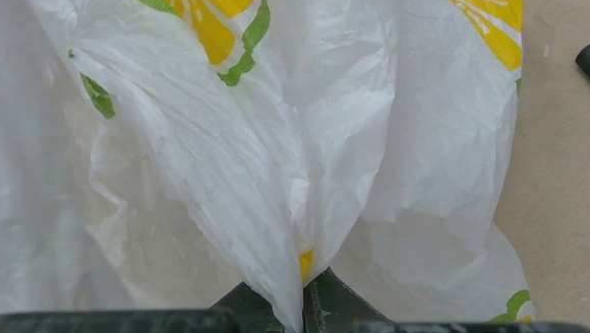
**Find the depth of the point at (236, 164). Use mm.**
96 millimetres

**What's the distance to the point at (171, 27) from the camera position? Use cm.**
10.9 centimetres

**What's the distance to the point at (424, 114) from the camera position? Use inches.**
5.1 inches

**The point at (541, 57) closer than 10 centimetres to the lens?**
no

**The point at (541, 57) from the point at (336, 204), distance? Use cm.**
19.8 centimetres

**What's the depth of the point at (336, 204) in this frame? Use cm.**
10.5 centimetres

